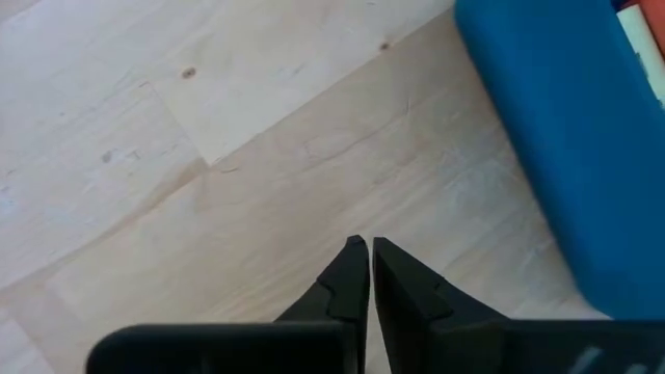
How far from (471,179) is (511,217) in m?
0.027

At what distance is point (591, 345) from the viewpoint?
0.115ft

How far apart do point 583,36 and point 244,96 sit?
0.451ft

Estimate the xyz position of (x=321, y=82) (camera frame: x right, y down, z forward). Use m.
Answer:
(-0.006, -0.048, 0.149)

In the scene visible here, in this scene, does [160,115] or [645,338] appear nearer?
[645,338]

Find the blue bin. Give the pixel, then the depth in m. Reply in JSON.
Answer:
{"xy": [562, 135], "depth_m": 0.137}

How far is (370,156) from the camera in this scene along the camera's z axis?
15.0 cm

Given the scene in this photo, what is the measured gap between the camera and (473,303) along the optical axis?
6.3cm

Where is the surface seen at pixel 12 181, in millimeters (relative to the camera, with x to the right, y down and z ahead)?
(-128, -4, 132)

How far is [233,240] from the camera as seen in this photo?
14.1cm

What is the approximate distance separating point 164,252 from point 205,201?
27 mm

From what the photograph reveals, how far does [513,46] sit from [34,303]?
217mm

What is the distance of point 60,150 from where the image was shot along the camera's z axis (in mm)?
135

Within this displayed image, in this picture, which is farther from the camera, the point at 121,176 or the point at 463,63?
the point at 463,63

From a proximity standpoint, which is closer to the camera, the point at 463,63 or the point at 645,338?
the point at 645,338

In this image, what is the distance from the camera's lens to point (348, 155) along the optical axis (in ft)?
0.489

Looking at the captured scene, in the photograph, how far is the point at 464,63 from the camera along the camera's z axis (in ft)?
0.517

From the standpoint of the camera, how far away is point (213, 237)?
14.0 centimetres
